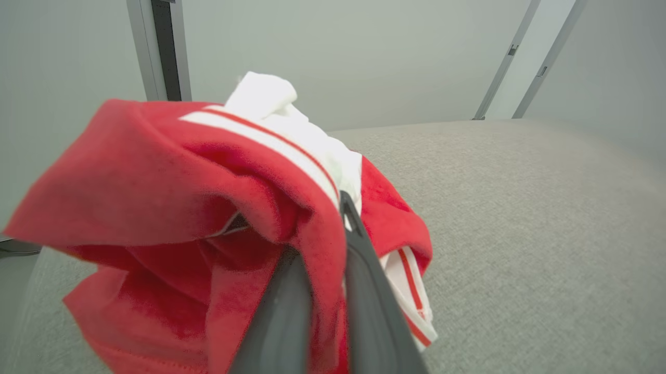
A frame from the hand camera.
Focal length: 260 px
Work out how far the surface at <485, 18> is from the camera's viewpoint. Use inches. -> Somewhere near 30 inches.
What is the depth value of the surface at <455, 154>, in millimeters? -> It's 309 millimeters away.
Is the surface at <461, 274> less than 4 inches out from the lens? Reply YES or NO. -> NO.
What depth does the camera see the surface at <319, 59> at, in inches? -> Its depth is about 23 inches.
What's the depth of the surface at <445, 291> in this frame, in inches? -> Estimated at 6 inches.
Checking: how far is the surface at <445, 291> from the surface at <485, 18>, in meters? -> Straight line: 0.95 meters.
